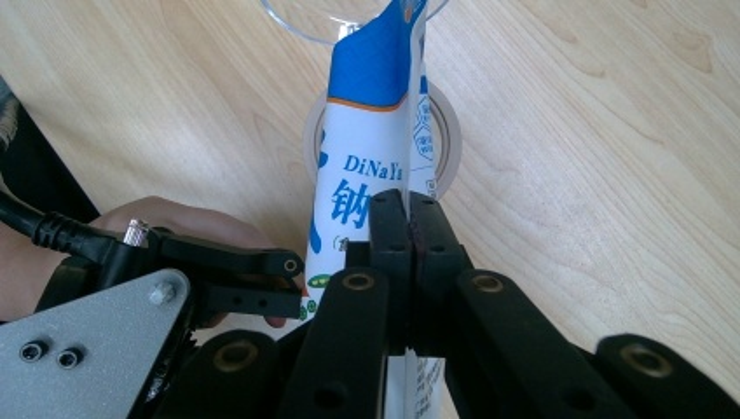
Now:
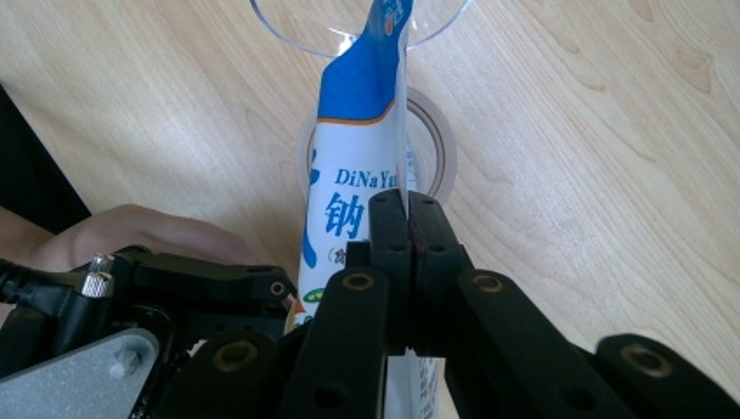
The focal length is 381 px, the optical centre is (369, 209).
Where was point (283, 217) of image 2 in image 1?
[293, 217]
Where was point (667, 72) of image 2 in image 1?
[666, 54]
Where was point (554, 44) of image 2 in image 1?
[550, 35]
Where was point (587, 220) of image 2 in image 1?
[598, 205]
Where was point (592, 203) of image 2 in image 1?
[602, 187]
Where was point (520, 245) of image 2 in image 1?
[533, 233]
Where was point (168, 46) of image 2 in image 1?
[178, 60]
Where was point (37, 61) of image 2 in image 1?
[56, 82]
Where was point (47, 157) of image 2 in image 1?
[66, 172]
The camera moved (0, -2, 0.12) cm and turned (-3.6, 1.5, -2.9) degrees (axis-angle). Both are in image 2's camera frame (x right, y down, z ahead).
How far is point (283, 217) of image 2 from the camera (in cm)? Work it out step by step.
Match in image 1: (293, 217)
Lens distortion: small
Without the rotation = (293, 217) rotated by (3.6, -1.5, 2.9) degrees = (283, 189)
Disparity in y = 189 - 217 = -28 px
Pixels from centre = 189 - 209 = -20 px
Depth = (focal length · move down - pixels from centre · move ahead) / disparity = (381 · (-2) - (-20) · 0.12) / (-28) = (-762 - (-2.4)) / (-28) = -759.6 / (-28) = 27.1 cm
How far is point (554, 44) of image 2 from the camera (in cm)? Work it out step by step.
Match in image 1: (550, 35)
Lens distortion: small
Without the rotation = (550, 35) rotated by (3.6, -1.5, 2.9) degrees = (552, 17)
Disparity in y = 17 - 44 = -27 px
Pixels from centre = 17 - 209 = -192 px
Depth = (focal length · move down - pixels from centre · move ahead) / disparity = (381 · (-2) - (-192) · 0.12) / (-27) = (-762 - (-23.04)) / (-27) = -738.96 / (-27) = 27.4 cm
